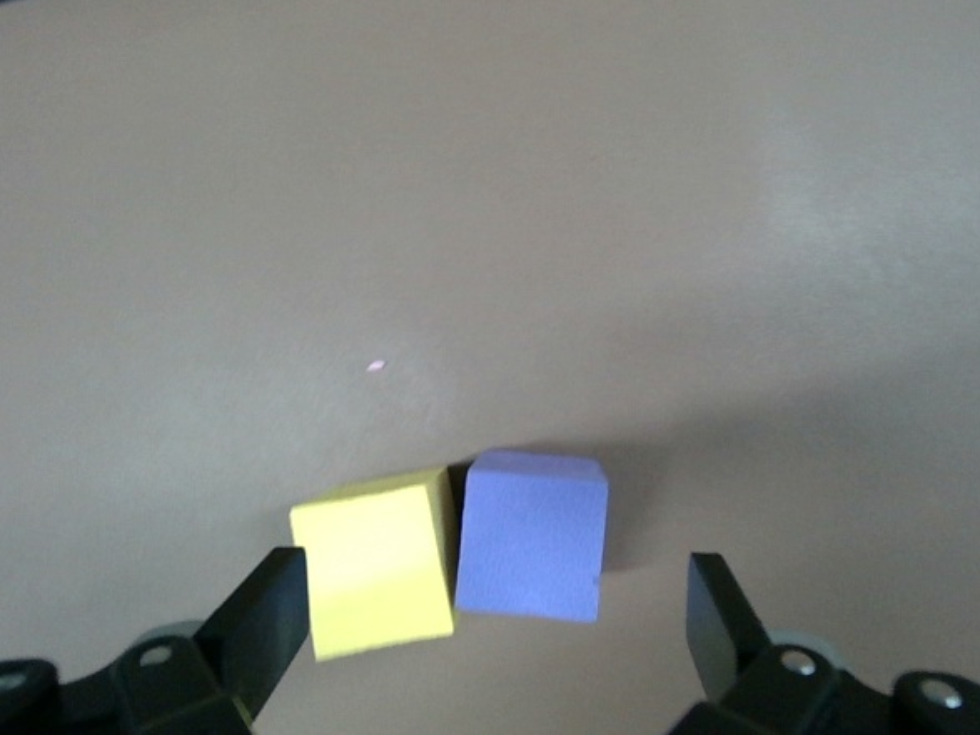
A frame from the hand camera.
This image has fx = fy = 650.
How distant is the purple block at (536, 508) from the gripper fingertips?
[1] 15.1 centimeters [2] 7.6 centimeters [3] 10.7 centimeters
3
Left or right of the claw is the yellow block at (376, 538)?
[1] left [2] right
1
Estimate how much forward motion is left before the fingertips draw even with the yellow block at (376, 538).
[1] 6.4 centimeters [2] 10.4 centimeters
2
